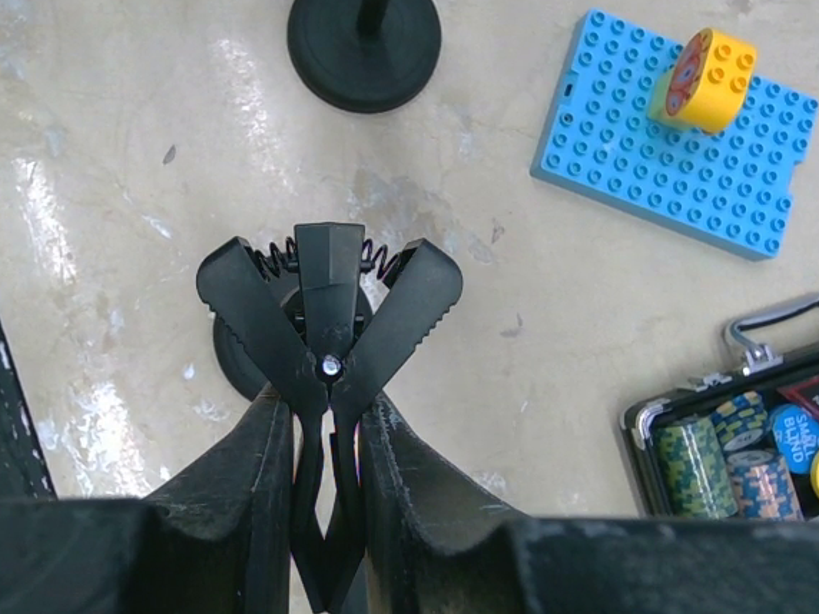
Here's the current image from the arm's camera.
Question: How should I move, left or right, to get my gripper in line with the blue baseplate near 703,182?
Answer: right

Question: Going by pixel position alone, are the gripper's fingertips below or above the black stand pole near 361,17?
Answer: below

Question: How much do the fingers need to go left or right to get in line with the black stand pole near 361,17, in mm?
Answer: right: 21 mm

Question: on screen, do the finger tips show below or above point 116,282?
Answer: below

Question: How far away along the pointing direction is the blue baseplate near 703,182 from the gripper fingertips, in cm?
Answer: 29.7 cm

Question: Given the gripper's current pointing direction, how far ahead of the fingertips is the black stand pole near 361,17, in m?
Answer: 0.349 m

